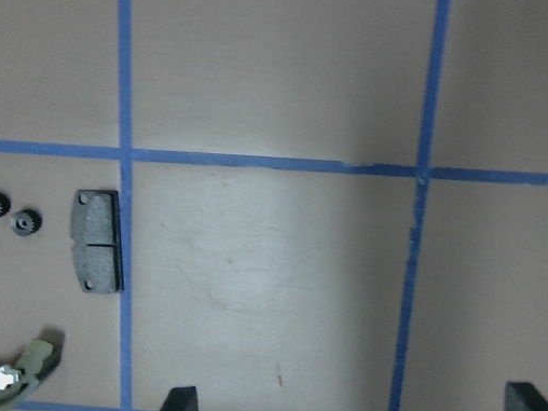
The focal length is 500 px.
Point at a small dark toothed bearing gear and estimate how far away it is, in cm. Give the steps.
Position in the image: (27, 221)
Edges: (12, 229), (39, 216)
Size in the image = √((39 - 12)² + (229 - 216)²) = 30 px
Physical size ≈ 2.3 cm
Depth = focal length · physical size / size in the image = 500 · 2.3 / 30 = 38.3 cm
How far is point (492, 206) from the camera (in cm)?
40.4
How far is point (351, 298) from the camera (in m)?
0.425
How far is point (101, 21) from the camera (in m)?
0.383
